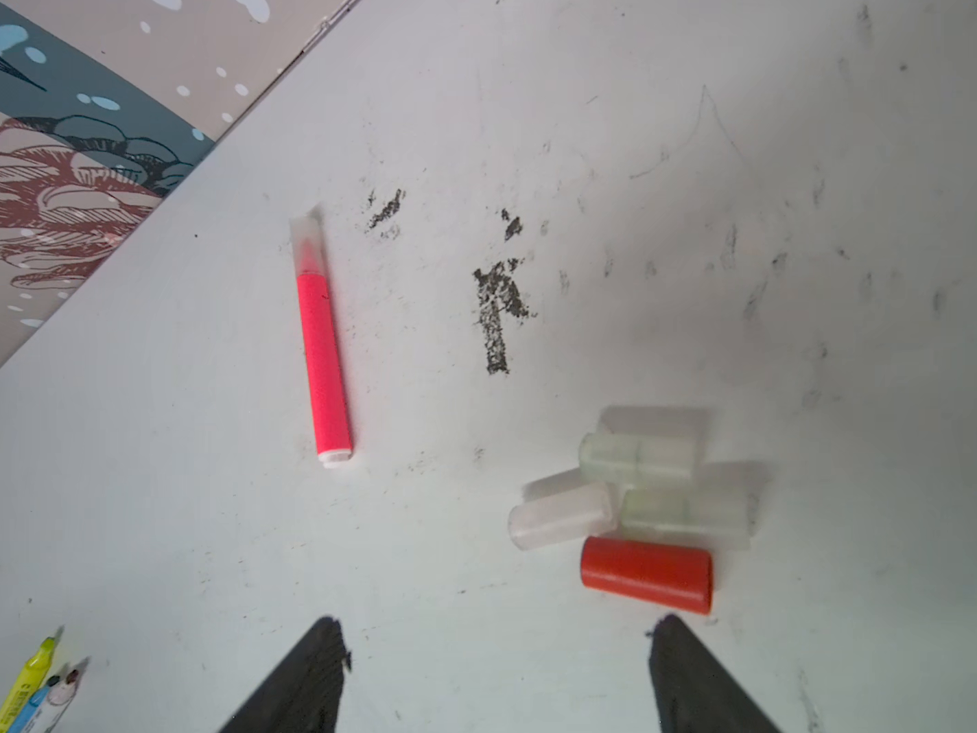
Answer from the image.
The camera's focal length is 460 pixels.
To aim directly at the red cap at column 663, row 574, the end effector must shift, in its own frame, down.
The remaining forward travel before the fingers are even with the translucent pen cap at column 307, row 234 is 8.3in.
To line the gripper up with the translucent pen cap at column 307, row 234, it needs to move 4.2in left.
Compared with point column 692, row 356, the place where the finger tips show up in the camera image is lower.
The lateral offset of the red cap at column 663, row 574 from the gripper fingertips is 2.0in right.
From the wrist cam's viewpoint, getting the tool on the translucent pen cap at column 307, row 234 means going up.
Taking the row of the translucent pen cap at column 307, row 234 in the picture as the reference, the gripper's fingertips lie below it.
